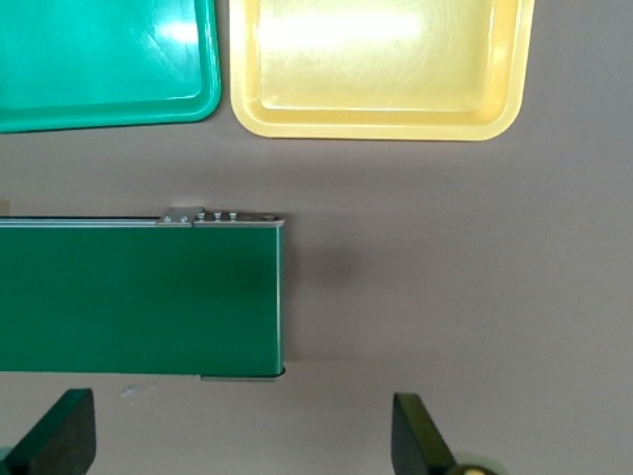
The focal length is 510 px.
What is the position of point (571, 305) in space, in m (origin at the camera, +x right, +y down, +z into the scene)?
(0.269, 0.071, 0.556)

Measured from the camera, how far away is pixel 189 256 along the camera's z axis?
0.458m

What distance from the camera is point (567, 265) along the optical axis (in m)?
0.544

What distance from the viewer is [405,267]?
0.539m

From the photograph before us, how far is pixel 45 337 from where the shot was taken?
0.475 meters

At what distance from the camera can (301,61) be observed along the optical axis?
47.7 centimetres

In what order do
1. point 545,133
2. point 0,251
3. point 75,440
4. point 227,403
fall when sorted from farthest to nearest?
point 227,403, point 545,133, point 0,251, point 75,440

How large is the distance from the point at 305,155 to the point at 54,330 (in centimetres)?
29.6

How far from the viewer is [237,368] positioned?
49.3cm

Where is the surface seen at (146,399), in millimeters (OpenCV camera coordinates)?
(-197, 187, 578)

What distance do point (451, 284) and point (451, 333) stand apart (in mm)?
58

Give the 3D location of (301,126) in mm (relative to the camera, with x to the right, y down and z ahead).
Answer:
(-15, -104, 472)

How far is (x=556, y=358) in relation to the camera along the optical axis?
575 millimetres

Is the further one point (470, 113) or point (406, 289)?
point (406, 289)

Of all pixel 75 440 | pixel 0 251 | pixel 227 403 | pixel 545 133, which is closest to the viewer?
pixel 75 440

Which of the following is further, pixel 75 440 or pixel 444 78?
pixel 444 78

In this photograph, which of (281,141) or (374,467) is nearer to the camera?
(281,141)

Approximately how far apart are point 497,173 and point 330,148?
0.167m

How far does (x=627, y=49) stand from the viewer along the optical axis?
1.586ft

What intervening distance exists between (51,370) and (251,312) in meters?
0.208

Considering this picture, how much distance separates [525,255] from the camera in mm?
539

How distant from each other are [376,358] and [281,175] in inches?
9.00

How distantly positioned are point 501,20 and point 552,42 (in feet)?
0.182
